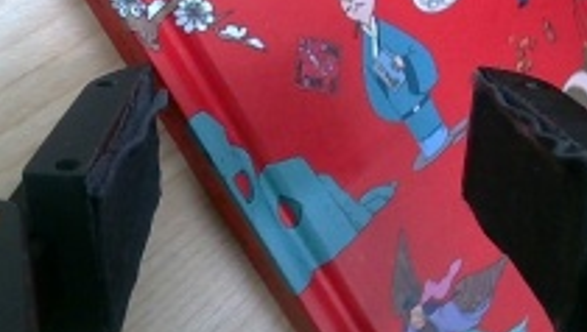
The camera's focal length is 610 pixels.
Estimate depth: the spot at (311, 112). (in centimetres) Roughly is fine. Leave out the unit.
10
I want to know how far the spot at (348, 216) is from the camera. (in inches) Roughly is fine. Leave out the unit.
4
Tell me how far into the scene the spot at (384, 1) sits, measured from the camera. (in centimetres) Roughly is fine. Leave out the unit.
11
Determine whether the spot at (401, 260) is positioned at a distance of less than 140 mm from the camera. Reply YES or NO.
YES
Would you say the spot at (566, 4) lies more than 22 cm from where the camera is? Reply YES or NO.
NO
